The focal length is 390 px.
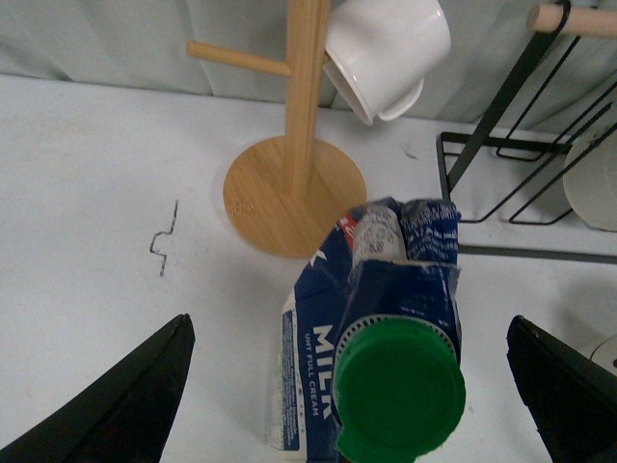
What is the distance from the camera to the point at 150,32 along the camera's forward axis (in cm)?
31.9

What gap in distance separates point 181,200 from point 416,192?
0.713 ft

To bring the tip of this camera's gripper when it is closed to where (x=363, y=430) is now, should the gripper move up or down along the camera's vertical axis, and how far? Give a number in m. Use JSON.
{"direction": "down", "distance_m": 0.022}

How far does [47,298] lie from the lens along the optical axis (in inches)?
11.57

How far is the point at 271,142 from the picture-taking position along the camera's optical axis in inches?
14.27

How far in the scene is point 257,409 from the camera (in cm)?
26.7

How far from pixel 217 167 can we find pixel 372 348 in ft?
1.019

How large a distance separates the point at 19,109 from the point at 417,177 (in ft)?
1.317

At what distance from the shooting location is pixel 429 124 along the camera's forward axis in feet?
1.337

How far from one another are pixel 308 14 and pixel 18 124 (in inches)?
13.27

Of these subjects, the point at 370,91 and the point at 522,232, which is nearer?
the point at 370,91

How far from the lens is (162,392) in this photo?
8.2 centimetres

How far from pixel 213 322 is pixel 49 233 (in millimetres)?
162

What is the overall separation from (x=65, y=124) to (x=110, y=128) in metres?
0.045

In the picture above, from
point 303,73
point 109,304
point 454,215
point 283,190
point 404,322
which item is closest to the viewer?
point 404,322

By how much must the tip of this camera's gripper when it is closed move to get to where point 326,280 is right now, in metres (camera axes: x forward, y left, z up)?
(0.070, 0.001, 0.002)

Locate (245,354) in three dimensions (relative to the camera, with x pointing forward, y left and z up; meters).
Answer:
(0.284, 0.047, -0.086)

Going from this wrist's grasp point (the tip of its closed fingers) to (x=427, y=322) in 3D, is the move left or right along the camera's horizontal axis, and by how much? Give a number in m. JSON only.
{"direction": "right", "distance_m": 0.018}

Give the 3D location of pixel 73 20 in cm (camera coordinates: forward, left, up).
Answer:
(31.1, 19.2, 17.7)

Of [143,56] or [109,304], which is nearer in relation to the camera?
[109,304]

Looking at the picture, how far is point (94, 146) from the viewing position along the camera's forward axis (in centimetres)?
36.6

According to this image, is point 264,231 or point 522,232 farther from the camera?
point 522,232

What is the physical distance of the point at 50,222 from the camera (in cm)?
32.5

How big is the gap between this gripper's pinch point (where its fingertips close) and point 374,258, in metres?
0.018

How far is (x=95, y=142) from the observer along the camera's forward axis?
0.369 m

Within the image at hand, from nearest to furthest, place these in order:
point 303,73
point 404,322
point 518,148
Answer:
point 404,322 → point 303,73 → point 518,148

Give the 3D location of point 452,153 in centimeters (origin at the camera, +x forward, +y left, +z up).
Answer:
(37.8, -14.2, 8.2)
